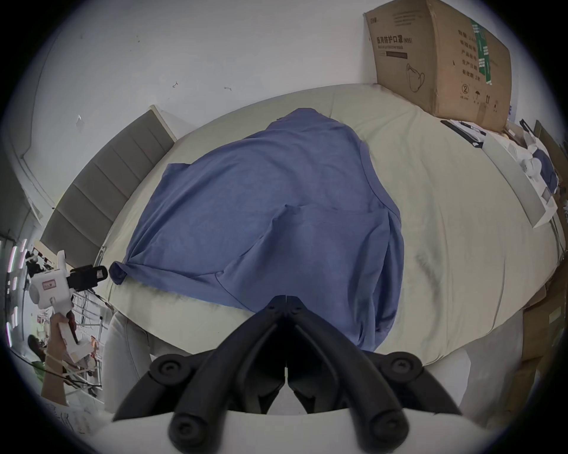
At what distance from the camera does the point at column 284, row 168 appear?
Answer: 316 millimeters
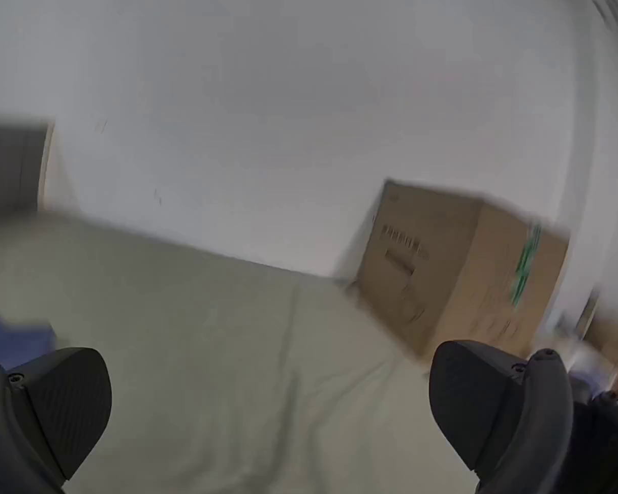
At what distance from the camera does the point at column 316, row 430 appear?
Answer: 445 millimeters
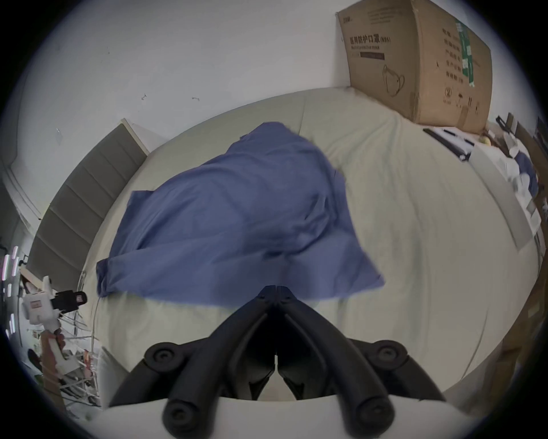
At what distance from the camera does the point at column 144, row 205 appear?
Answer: 397 millimeters
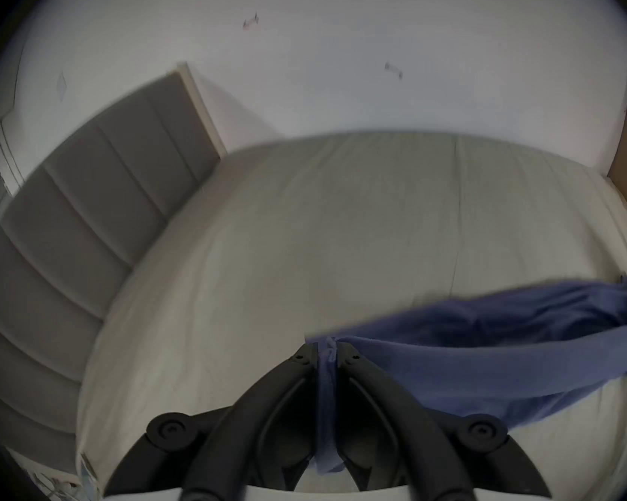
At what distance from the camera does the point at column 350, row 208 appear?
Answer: 307 millimeters
